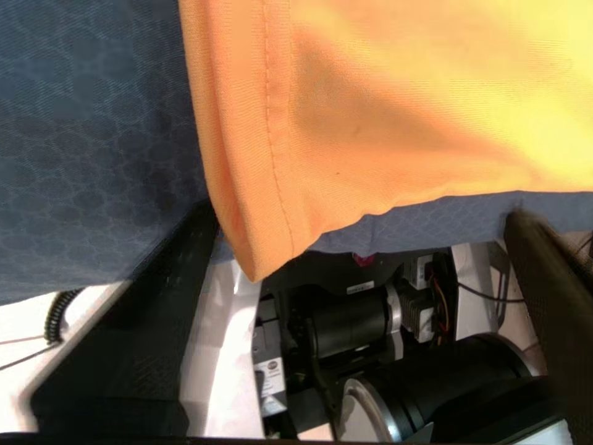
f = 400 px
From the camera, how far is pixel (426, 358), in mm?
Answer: 394
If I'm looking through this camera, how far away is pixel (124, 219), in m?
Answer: 0.121
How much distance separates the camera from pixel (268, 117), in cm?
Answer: 10.0
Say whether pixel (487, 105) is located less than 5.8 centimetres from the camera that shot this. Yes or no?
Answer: no
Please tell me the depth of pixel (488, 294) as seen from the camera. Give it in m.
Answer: 0.606
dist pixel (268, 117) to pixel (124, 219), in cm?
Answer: 5.3
